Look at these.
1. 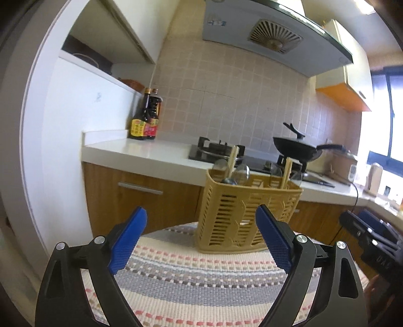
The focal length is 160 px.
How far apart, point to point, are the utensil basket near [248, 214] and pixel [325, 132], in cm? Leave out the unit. 131.0
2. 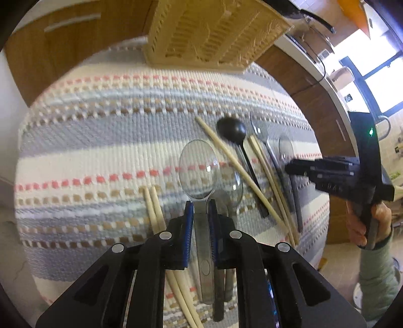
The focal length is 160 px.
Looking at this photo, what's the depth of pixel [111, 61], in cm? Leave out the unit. 13.3
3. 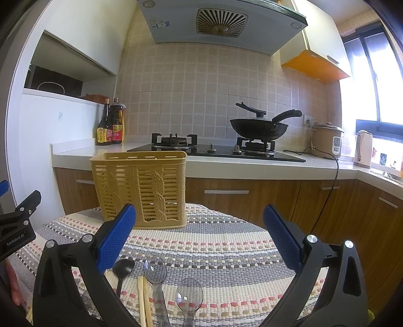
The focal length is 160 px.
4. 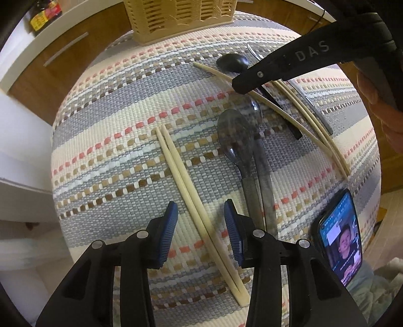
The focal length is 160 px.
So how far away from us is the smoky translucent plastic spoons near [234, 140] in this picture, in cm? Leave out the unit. 13.5
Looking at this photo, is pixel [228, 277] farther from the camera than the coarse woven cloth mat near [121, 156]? No.
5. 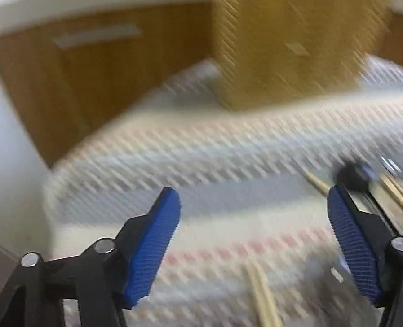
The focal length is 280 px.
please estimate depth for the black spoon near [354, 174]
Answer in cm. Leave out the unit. 22.5
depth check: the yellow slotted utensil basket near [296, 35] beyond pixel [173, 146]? No.
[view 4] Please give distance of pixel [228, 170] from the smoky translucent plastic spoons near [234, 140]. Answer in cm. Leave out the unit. 2.8
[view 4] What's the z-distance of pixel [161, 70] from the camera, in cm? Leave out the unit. 15.6
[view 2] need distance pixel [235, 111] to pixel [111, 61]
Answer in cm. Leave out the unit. 17.5
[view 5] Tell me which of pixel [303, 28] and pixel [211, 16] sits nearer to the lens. pixel [303, 28]
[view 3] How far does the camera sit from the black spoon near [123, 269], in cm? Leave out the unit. 16.7
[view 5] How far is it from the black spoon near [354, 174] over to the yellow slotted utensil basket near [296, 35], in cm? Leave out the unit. 13.8
